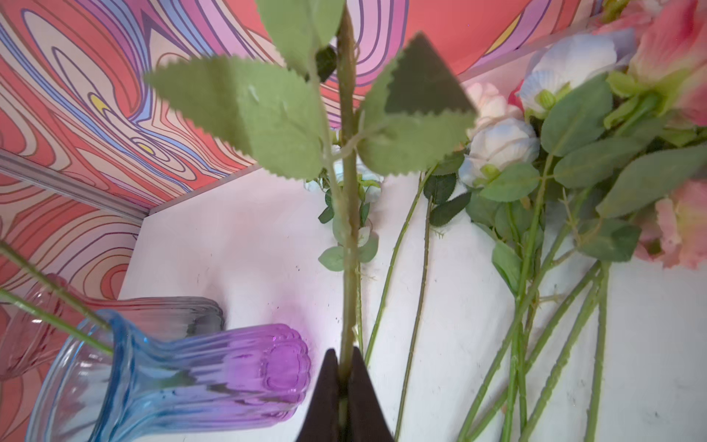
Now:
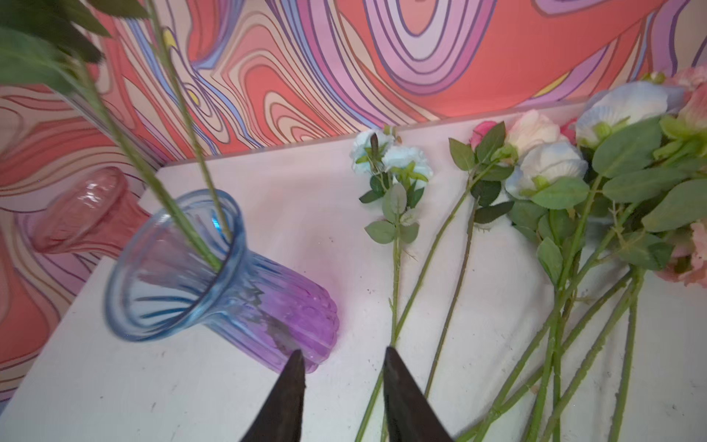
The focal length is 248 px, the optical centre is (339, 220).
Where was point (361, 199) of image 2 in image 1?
[320, 218]
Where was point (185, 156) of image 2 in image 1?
[163, 200]
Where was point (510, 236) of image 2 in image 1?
[469, 234]
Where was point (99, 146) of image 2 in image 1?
[84, 214]
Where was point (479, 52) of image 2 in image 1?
[410, 23]
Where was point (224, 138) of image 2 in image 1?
[190, 176]
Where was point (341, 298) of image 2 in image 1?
[311, 333]
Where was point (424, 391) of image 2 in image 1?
[396, 423]
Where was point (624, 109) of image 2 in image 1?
[565, 72]
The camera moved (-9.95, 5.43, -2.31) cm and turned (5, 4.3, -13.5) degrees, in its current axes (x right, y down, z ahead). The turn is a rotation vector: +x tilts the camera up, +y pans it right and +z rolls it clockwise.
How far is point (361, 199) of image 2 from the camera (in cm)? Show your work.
In image 1: (320, 218)
Lens distortion: small
With the camera's turn undone = (320, 218) rotated by (-5, -4.3, 13.5) degrees = (300, 233)
Parallax in x = 300 - 361 = -61 px
Pixels from centre = 300 - 339 = -39 px
Depth = (focal length * move right - pixels from centre * move ahead) / parallax = (248 * (-9.95) - (-39) * (-2.31)) / (-61) = (-2467.6 - 90.09) / (-61) = -2557.69 / (-61) = 41.9 cm
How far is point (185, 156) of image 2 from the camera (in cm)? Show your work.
In image 1: (163, 200)
Lens distortion: small
With the camera's turn undone = (163, 200) rotated by (-5, -4.3, 13.5) degrees = (143, 176)
Parallax in x = 143 - 185 = -42 px
Pixels from centre = 143 - 339 = -196 px
Depth = (focal length * move right - pixels from centre * move ahead) / parallax = (248 * (-9.95) - (-196) * (-2.31)) / (-42) = (-2467.6 - 452.76) / (-42) = -2920.36 / (-42) = 69.5 cm
